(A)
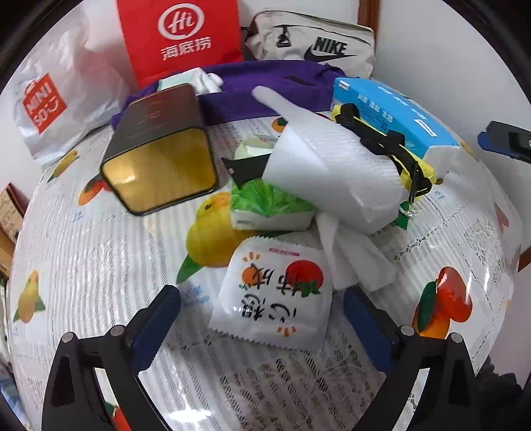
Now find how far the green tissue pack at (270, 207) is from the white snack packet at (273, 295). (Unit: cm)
5.3 centimetres

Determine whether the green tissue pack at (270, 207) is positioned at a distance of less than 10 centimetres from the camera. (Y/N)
N

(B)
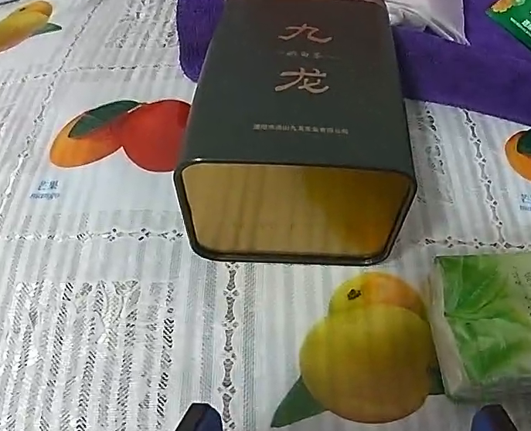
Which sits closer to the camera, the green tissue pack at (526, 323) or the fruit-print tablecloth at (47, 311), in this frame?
The green tissue pack

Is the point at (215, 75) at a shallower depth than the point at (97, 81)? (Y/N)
Y

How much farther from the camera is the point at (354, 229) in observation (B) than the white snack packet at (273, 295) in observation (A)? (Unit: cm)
6.3 centimetres

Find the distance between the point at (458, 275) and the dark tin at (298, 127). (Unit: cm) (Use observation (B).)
8.1 centimetres

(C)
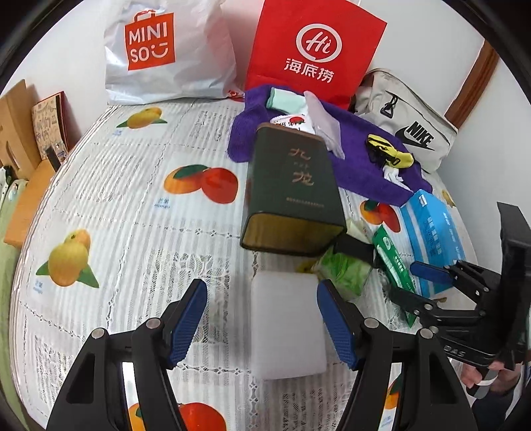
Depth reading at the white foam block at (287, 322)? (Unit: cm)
12.9 centimetres

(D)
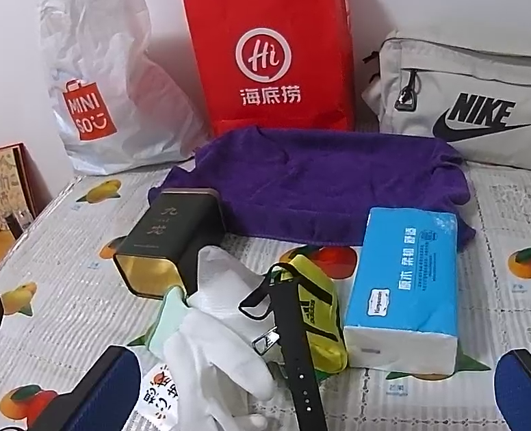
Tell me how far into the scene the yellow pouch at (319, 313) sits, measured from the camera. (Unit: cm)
35.8 centimetres

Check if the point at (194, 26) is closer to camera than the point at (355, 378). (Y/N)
N

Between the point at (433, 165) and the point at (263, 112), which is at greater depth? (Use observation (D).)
The point at (263, 112)

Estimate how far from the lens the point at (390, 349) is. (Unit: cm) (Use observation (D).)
30.2 centimetres

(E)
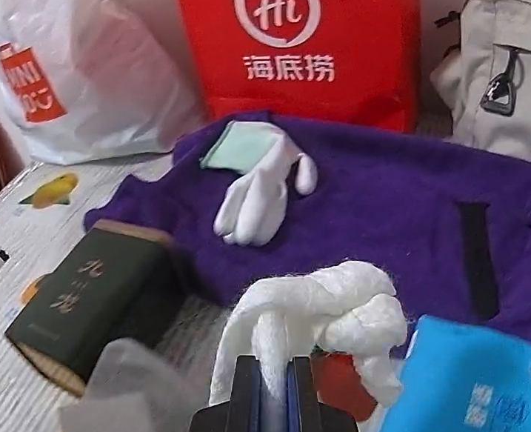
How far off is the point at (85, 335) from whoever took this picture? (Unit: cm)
25.5 centimetres

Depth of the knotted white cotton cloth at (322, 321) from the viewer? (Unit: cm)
12.9 centimetres

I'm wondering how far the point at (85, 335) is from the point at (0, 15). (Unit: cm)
36.5 centimetres

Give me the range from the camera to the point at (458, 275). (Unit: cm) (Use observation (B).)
16.6 centimetres

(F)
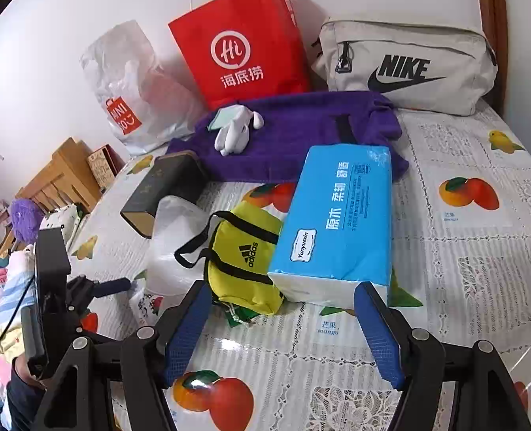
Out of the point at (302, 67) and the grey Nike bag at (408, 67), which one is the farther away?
The point at (302, 67)

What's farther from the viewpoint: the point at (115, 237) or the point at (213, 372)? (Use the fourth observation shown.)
The point at (115, 237)

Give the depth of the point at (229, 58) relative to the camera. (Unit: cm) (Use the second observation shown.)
17.7 centimetres

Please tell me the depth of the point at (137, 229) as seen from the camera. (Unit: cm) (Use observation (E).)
32.3 centimetres

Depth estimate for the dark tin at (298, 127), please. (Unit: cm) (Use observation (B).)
15.4 centimetres

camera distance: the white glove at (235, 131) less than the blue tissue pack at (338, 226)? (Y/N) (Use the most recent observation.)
N

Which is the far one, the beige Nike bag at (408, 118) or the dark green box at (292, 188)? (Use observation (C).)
The beige Nike bag

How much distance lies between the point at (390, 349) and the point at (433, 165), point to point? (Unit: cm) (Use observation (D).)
28.8 centimetres

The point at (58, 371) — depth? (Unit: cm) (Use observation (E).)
25.5 centimetres

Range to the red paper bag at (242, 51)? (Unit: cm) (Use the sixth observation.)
39.3 centimetres

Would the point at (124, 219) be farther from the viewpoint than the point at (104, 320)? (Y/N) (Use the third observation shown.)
Y

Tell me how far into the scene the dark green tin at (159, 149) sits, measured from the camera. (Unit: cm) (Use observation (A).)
11.0 centimetres

